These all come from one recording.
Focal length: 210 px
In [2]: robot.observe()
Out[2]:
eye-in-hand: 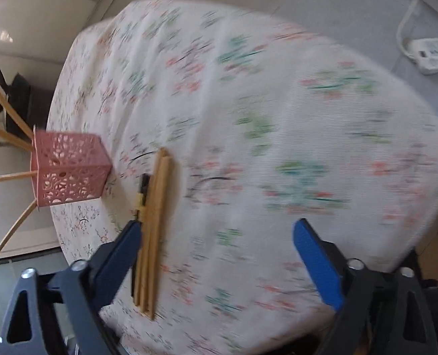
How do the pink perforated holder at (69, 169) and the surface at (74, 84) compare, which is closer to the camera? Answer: the pink perforated holder at (69, 169)
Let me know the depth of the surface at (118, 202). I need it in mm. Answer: roughly 240 millimeters
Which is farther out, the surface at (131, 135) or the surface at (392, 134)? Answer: the surface at (131, 135)
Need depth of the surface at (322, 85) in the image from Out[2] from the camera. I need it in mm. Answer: roughly 116 millimeters
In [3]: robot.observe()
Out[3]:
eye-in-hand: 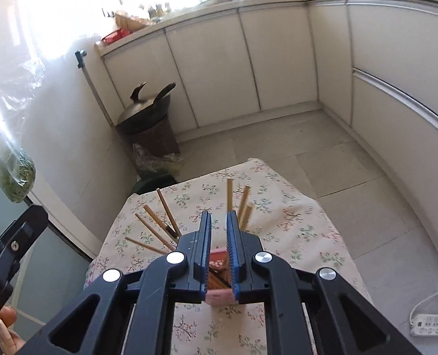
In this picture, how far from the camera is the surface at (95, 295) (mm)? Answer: roughly 55 millimeters
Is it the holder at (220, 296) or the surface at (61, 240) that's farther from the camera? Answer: the surface at (61, 240)
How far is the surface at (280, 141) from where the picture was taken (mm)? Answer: roughly 1103 millimeters
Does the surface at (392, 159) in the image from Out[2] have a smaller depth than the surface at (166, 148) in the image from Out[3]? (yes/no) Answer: yes
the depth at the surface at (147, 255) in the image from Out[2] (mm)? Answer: roughly 213 millimeters
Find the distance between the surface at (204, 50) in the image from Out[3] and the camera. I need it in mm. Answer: roughly 955 millimeters
